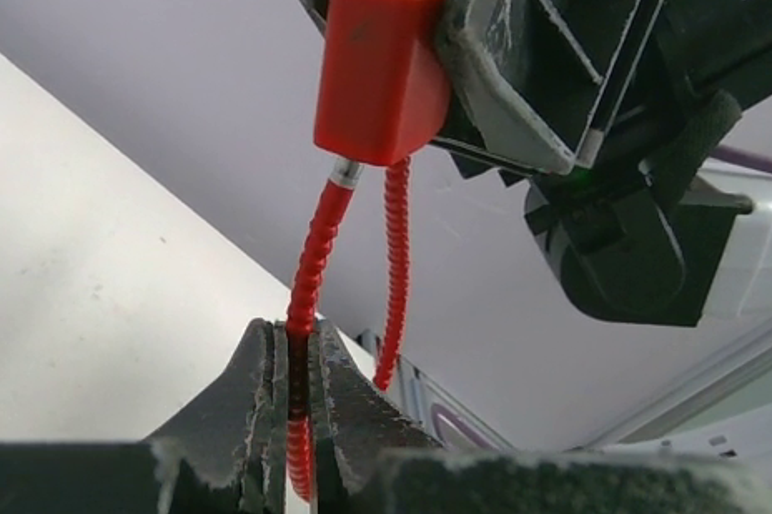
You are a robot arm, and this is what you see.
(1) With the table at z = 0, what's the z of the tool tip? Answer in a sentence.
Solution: The tool tip's height over the table is 188 mm.
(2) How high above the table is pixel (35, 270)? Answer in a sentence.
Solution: Pixel (35, 270) is 0 mm above the table.
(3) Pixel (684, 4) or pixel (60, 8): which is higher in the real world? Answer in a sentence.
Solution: Of pixel (684, 4) and pixel (60, 8), pixel (684, 4) is higher.
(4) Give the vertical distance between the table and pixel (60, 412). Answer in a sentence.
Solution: Pixel (60, 412) is 0 mm above the table.
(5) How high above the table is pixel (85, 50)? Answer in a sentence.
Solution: Relative to the table, the height of pixel (85, 50) is 33 mm.
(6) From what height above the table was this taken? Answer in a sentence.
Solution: The lens's height over the table is 254 mm.
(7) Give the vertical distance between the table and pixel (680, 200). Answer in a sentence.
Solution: Relative to the table, the height of pixel (680, 200) is 275 mm.
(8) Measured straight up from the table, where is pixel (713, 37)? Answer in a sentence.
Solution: Pixel (713, 37) is 318 mm above the table.
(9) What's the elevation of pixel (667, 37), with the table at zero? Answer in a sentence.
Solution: Relative to the table, the height of pixel (667, 37) is 307 mm.
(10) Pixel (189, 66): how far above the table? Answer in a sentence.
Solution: Relative to the table, the height of pixel (189, 66) is 83 mm.
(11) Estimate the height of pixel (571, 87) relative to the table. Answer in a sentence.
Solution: Pixel (571, 87) is 267 mm above the table.
